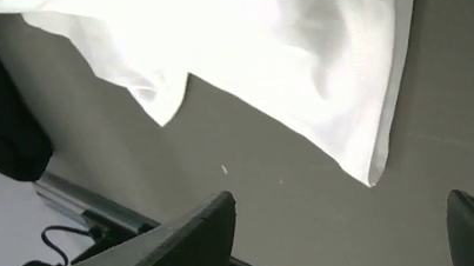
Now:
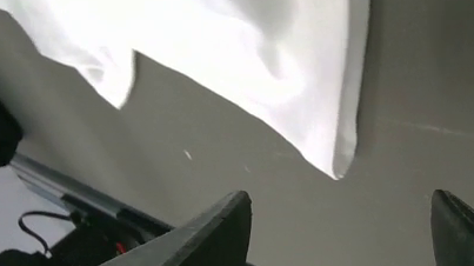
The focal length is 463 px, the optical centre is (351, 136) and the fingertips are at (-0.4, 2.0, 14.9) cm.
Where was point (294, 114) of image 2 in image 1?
[336, 131]
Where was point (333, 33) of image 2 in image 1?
[378, 63]
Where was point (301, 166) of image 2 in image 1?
[335, 178]
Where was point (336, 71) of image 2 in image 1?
[378, 94]
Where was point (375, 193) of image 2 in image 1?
[400, 202]
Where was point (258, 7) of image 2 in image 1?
[319, 40]
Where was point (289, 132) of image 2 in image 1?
[329, 147]
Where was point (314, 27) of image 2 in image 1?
[363, 58]
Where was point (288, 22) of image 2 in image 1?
[341, 53]
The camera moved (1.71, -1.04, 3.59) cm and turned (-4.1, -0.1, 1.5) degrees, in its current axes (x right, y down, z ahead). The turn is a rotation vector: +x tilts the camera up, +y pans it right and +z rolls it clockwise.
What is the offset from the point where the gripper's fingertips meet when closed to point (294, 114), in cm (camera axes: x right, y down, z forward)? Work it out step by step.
In image 1: (336, 131)
Lens distortion: small
Without the rotation = (336, 131) rotated by (4.1, 0.1, -1.5) degrees = (336, 98)
Disparity in x = 336 − 294 = 42 px
Pixels from centre = 336 − 351 = -15 px
Depth = (focal length × move right − pixels from centre × move ahead) / disparity = (463 × 1.71 − (-15) × 3.59) / 42 = (791.73 − (-53.85)) / 42 = 845.58 / 42 = 20.1 cm
Right of the camera = (x − centre x) × depth / focal length = (294 − 351) × 20.1 / 463 = -2.5 cm
Down from the camera = (y − centre y) × depth / focal length = (114 − 136) × 20.1 / 463 = -1.0 cm
From the fingertips = (right, down, depth) − fingertips = (-2.5, -1.0, 20.1) − (-0.4, 2.0, 14.9) = (-2.1, -3.0, 5.2) cm
Between the fingers? no
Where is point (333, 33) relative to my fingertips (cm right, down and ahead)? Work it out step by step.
In image 1: (378, 63)
Lens distortion: small
Without the rotation = (378, 63) rotated by (4.1, 0.1, -1.5) degrees = (377, 28)
Disparity in x = 377 − 333 = 44 px
Pixels from centre = 377 − 351 = 26 px
Depth = (focal length × move right − pixels from centre × move ahead) / disparity = (463 × 1.71 − 26 × 3.59) / 44 = (791.73 − 93.34) / 44 = 698.39 / 44 = 15.9 cm
Right of the camera = (x − centre x) × depth / focal length = (333 − 351) × 15.9 / 463 = -0.6 cm
Down from the camera = (y − centre y) × depth / focal length = (33 − 136) × 15.9 / 463 = -3.5 cm
From the fingertips = (right, down, depth) − fingertips = (-0.6, -3.5, 15.9) − (-0.4, 2.0, 14.9) = (-0.2, -5.5, 1.0) cm
Between the fingers? no
